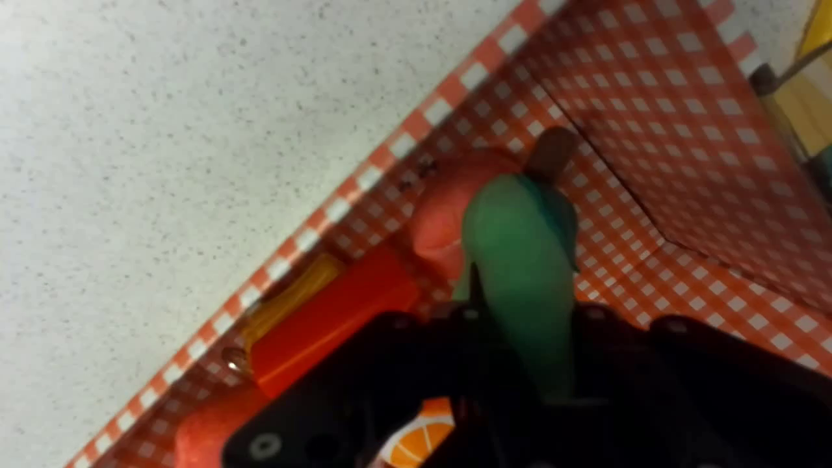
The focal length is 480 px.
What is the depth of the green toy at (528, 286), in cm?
15.6
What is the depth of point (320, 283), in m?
0.21
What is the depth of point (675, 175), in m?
0.17
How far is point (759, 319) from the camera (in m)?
0.19
